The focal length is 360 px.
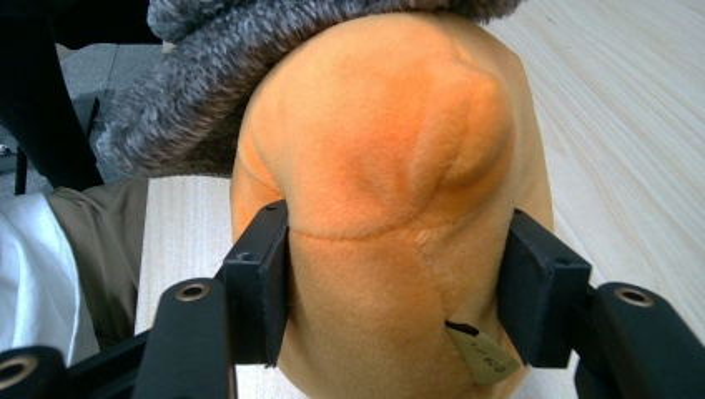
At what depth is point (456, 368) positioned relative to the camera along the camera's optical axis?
0.077 m

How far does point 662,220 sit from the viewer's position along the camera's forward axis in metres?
0.203

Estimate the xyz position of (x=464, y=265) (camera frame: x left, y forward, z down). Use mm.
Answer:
(-23, 73, 13)

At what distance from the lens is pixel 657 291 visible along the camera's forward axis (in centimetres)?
17.9

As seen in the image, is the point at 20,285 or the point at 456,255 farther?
the point at 20,285

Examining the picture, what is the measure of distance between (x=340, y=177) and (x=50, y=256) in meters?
0.299

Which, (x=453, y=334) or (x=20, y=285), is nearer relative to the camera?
(x=453, y=334)

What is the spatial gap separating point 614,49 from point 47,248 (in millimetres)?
480

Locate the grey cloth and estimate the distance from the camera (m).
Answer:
(250, 67), 0.104 m

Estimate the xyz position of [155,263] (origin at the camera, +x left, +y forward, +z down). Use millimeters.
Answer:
(103, 188, 33)

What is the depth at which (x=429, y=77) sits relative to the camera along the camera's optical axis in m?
0.066

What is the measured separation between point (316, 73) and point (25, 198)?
350mm

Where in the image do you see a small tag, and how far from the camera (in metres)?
(483, 353), 0.074 metres

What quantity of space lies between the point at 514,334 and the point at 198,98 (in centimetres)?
10.6

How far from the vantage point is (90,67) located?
4.560ft

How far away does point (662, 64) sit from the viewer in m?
0.291

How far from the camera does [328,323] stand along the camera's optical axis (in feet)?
0.249

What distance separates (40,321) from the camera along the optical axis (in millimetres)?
232
